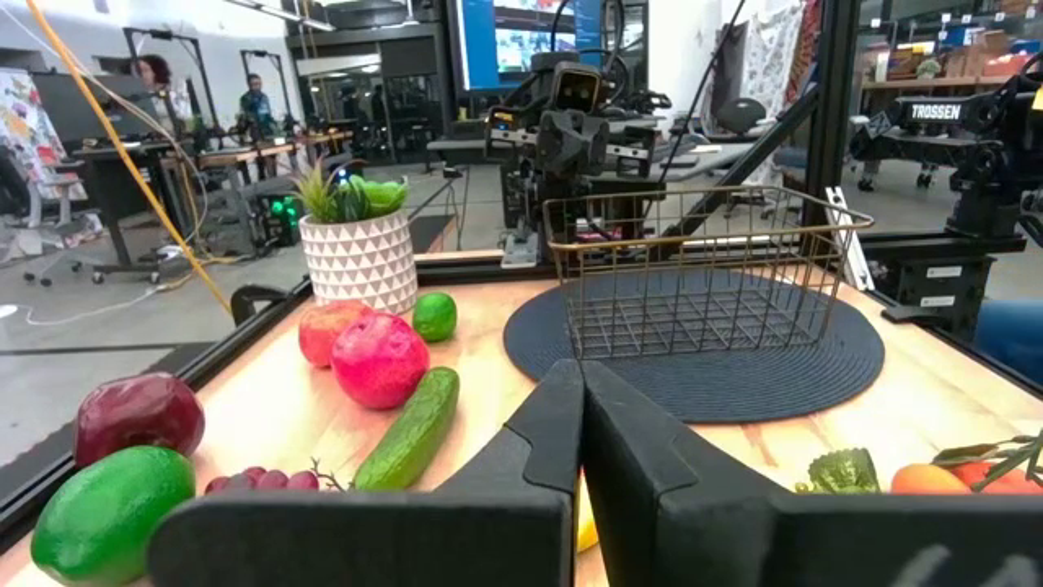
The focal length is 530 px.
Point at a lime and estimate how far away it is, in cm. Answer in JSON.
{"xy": [435, 307], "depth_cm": 56.8}
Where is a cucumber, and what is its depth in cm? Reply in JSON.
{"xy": [393, 467], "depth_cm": 33.5}
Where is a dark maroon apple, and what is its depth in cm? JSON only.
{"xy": [142, 410], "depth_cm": 36.4}
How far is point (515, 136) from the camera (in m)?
0.569
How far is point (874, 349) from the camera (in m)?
0.488
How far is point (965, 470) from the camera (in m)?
0.289
